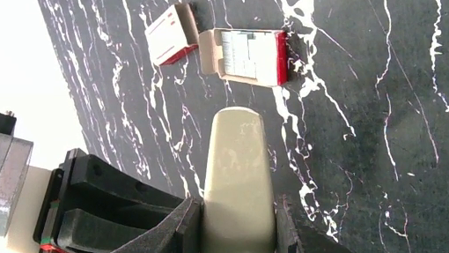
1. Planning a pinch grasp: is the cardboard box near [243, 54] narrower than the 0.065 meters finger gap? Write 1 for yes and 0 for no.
1
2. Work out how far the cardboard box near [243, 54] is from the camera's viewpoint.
0.291 meters
